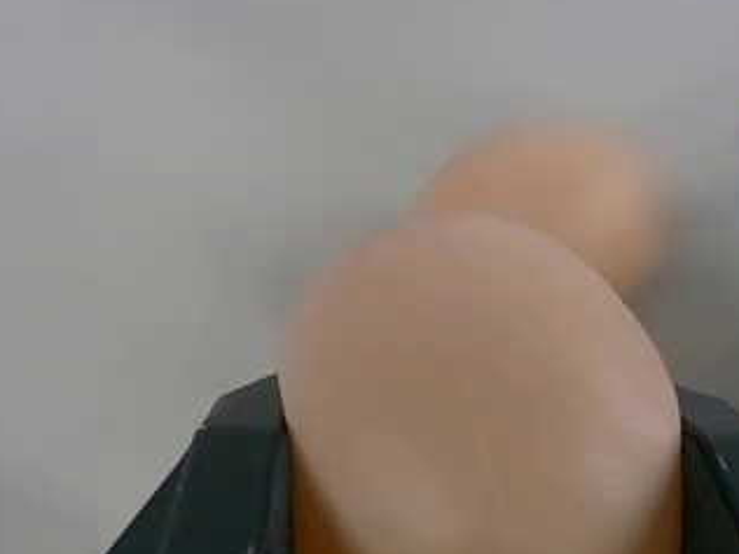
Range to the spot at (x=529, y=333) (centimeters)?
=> 7.9 centimeters, roughly.
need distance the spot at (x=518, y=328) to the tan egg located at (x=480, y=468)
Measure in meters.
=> Close to 0.014 meters.
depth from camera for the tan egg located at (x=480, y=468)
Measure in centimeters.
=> Maybe 7.2 centimeters.
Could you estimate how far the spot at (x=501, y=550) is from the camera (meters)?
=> The camera is 0.070 meters from the spot at (x=501, y=550).
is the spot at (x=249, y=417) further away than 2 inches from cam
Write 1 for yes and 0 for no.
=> 1
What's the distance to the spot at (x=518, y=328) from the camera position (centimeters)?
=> 7.9 centimeters, roughly.
